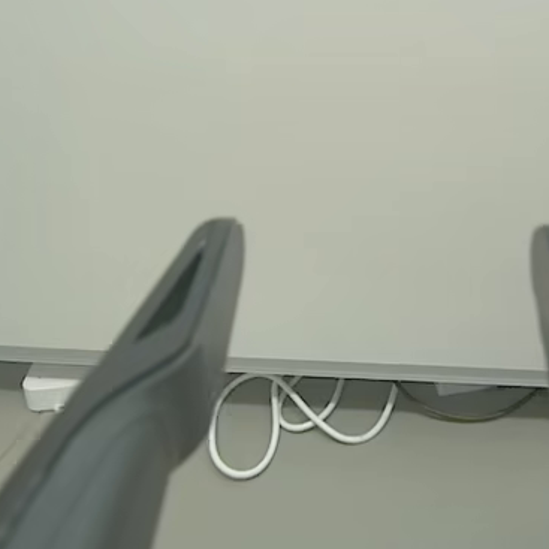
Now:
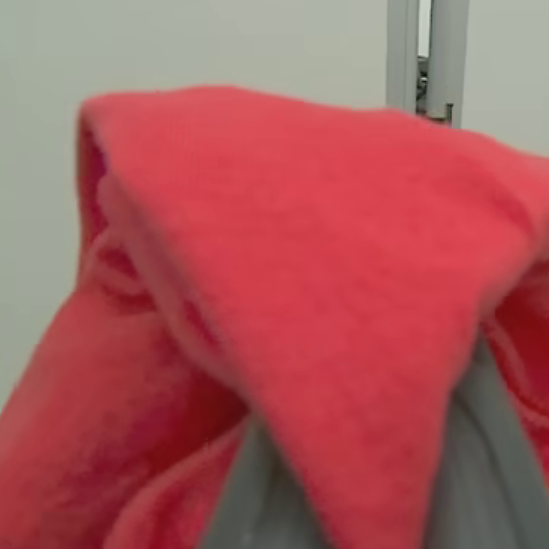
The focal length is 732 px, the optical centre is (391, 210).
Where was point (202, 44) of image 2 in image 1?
out of view
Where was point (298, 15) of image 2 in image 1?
out of view
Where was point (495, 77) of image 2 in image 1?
out of view
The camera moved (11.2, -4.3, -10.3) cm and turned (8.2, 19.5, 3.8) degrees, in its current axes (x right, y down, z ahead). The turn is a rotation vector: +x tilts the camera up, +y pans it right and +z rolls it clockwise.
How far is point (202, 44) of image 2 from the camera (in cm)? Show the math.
In image 1: out of view, so can't triangulate
Depth ≈ 66.3 cm
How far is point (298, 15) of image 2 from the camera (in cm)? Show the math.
In image 1: out of view, so can't triangulate
Depth ≈ 67.3 cm
